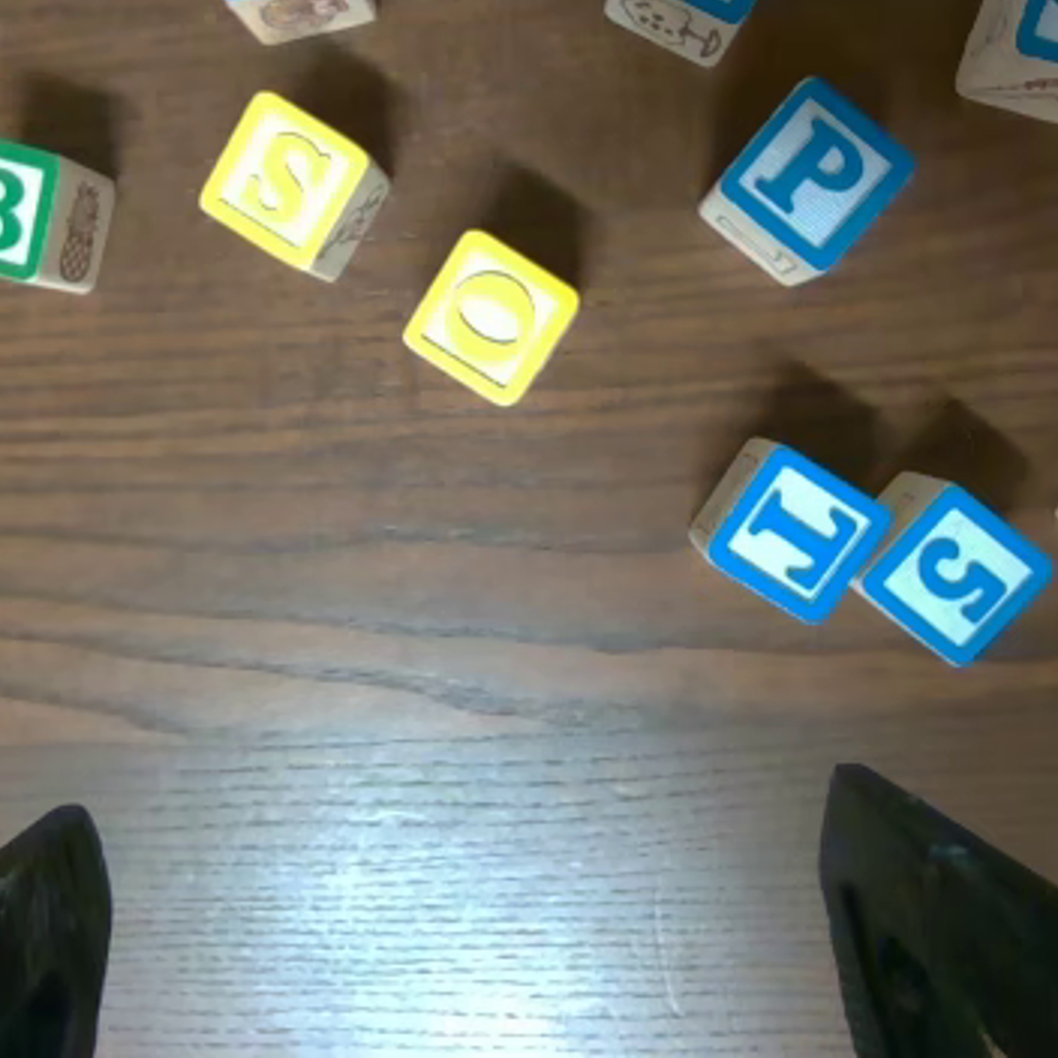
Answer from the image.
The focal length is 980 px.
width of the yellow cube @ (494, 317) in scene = 3.0 centimetres
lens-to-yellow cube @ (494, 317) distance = 21.4 centimetres
